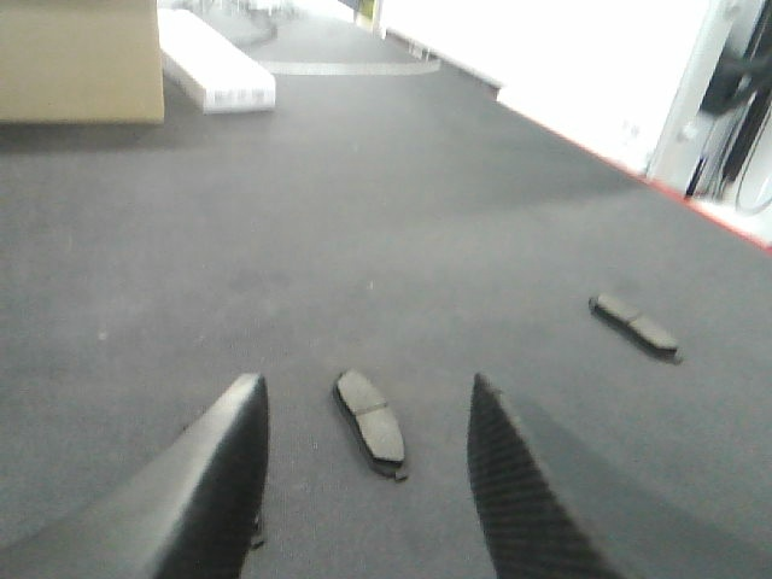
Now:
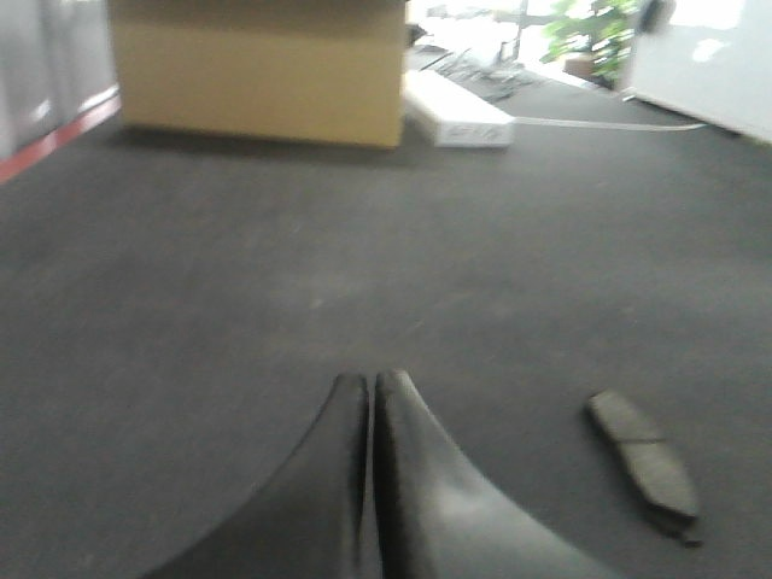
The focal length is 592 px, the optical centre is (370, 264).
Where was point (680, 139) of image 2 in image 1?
[423, 84]
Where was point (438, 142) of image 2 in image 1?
[206, 107]
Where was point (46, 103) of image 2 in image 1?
out of view
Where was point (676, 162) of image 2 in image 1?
[417, 111]
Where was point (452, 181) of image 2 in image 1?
[221, 160]
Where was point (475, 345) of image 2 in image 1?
[250, 348]
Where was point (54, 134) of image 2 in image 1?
out of view
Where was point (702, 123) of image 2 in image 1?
[441, 62]
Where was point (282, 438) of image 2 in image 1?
[91, 479]
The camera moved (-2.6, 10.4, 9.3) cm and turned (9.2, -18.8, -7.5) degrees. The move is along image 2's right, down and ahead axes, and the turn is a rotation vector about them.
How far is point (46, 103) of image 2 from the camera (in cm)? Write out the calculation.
Match in image 1: out of view, so can't triangulate
Depth by eye ≈ 97.8 cm
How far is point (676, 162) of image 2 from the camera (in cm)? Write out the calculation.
Match in image 1: (417, 111)
Lens distortion: small
With the camera's turn undone = (417, 111) rotated by (-9.2, 18.8, 7.5) degrees = (636, 222)
Shift in y = 222 - 162 = 60 px
Pixels from centre = 222 - 264 = -42 px
Depth = (focal length × move down - pixels from centre × move ahead) / shift = (592 × 10.4 - (-42) × 9.3) / 60 = (6156.8 - (-390.6)) / 60 = 6547.4 / 60 = 109.1 cm
